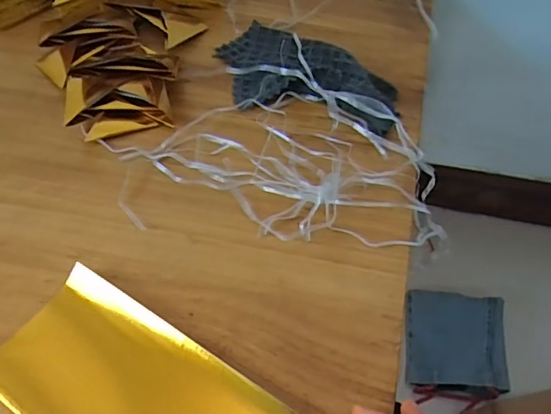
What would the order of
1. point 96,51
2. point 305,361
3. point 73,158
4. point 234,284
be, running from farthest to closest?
1. point 96,51
2. point 73,158
3. point 234,284
4. point 305,361

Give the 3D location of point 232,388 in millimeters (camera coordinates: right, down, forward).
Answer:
(-30, 127, 359)

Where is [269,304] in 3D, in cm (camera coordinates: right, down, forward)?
(-0.5, 7.6, 40.0)

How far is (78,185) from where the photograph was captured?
48.0cm

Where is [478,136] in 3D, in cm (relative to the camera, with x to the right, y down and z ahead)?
(35.8, -12.4, 90.4)

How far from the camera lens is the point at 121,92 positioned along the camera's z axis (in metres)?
0.521

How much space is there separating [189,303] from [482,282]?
714 millimetres

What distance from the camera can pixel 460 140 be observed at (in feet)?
3.014

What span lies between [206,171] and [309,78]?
0.141 metres

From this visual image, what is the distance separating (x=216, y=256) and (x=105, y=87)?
0.223 meters

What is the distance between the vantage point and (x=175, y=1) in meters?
0.623

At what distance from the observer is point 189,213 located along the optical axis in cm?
45.4

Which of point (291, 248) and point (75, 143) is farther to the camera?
point (75, 143)

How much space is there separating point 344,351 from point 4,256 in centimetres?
29.0

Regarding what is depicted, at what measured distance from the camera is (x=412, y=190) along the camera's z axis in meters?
0.460

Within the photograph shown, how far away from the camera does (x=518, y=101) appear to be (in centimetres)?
85.4

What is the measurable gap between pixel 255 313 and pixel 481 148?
2.182 ft

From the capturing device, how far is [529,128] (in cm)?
86.6

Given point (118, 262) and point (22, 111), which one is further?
point (22, 111)

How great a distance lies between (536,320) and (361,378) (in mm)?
674

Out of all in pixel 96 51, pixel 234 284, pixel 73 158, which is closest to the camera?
pixel 234 284

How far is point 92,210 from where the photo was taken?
1.510 feet

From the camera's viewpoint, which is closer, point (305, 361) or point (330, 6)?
point (305, 361)
